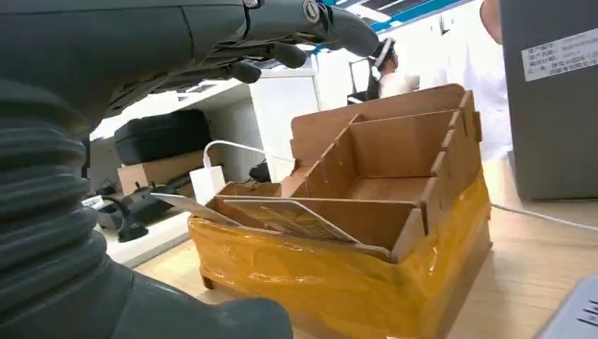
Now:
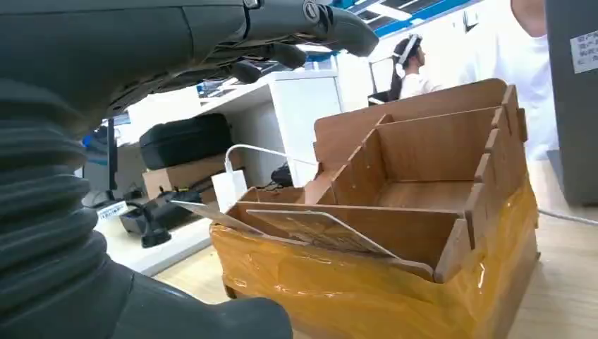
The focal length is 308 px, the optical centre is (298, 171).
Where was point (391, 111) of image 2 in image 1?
[362, 111]
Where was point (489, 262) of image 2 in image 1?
[442, 247]
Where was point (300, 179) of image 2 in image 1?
[277, 175]
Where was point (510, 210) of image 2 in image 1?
[463, 203]
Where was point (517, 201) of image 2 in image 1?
[471, 195]
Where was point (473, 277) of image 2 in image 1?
[426, 259]
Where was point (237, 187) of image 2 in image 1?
[215, 183]
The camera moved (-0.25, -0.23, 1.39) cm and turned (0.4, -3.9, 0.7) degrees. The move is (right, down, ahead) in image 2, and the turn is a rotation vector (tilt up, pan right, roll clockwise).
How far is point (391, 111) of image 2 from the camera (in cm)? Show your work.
Match in image 1: (362, 111)
Lens distortion: small
Without the rotation = (362, 111) rotated by (-0.4, 3.9, -0.7) degrees = (383, 111)
Disparity in x = 383 - 391 = -8 px, too small to triangulate
Depth: about 29.2 cm
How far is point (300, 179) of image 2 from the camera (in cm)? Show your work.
Match in image 1: (277, 175)
Lens distortion: small
Without the rotation = (277, 175) rotated by (-0.4, 3.9, -0.7) degrees = (298, 177)
Disparity in x = 298 - 300 = -2 px, too small to triangulate
Depth: about 56.0 cm
